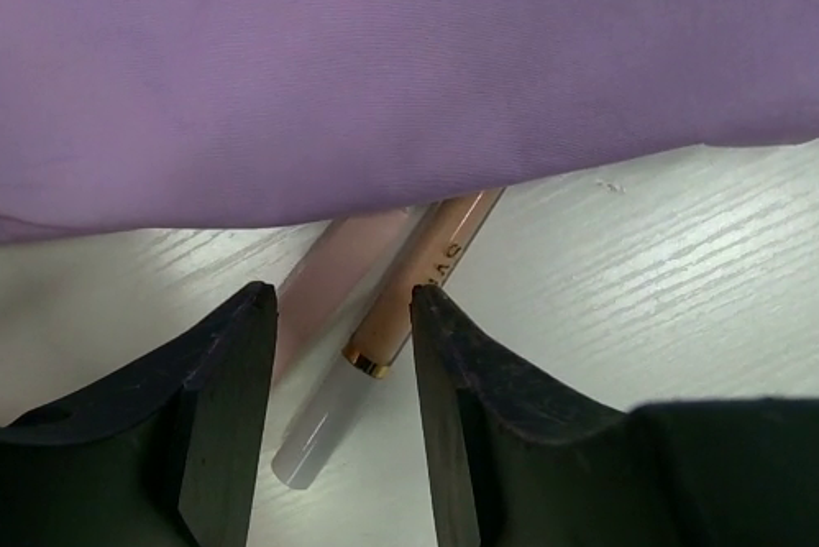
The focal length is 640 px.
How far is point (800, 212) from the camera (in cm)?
16.5
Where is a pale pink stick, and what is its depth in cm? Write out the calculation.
Location: (353, 245)
Endpoints: (300, 262), (345, 300)
Size in the image = √((345 − 300)² + (300 − 262)²) = 59 px
Actual size ≈ 1.6 cm
Depth = focal length × actual size ÷ size in the image = 640 × 1.6 ÷ 59 = 17.4 cm
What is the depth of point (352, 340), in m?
0.172
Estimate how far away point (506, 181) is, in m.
0.139
